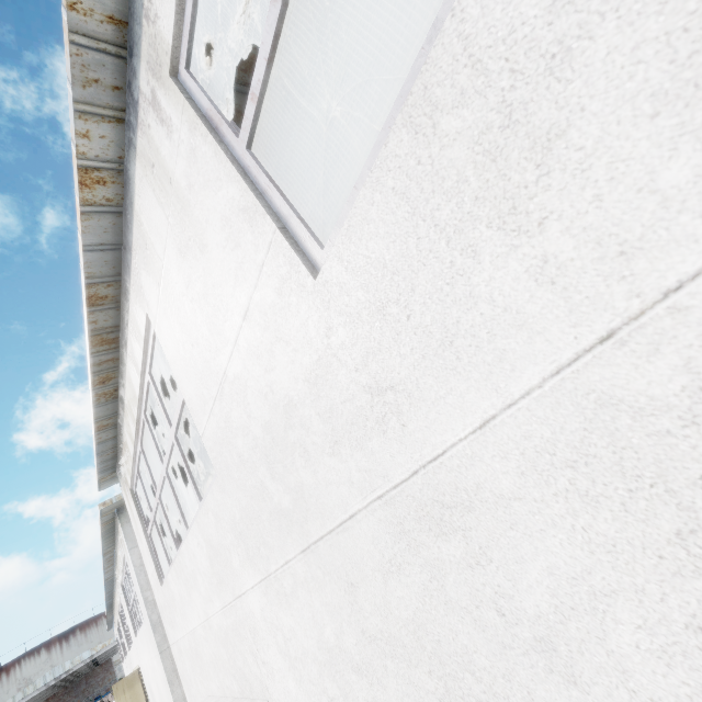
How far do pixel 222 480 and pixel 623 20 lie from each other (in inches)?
139

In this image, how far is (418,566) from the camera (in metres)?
1.53

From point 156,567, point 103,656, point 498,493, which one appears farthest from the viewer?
point 103,656

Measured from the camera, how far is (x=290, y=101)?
4.21 m

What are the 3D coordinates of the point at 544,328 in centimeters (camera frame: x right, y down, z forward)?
(54, -6, 99)

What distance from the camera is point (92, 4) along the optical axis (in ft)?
8.75

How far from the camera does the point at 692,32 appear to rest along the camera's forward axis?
2.27 feet

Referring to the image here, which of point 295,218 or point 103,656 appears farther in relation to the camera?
point 103,656

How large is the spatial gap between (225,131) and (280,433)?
1.91 m

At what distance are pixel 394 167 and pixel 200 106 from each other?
1871 mm

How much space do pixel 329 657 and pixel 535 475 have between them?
2.13 m

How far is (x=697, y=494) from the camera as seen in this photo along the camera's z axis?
2.66ft

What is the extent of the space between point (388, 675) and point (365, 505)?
95 cm

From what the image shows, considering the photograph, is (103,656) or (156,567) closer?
(156,567)

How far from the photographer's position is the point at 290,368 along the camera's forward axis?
6.56 feet

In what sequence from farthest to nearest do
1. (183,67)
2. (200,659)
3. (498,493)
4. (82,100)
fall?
1. (200,659)
2. (82,100)
3. (183,67)
4. (498,493)

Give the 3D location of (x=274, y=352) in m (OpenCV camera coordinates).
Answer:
(-0.45, 0.01, 2.09)

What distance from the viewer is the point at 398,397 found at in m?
1.43

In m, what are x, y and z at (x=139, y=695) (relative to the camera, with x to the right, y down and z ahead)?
(-8.65, 14.14, 14.38)

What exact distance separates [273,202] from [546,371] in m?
1.61

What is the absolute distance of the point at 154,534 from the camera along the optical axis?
7348 mm

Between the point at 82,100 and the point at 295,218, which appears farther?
the point at 82,100

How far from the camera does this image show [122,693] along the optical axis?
43.5ft
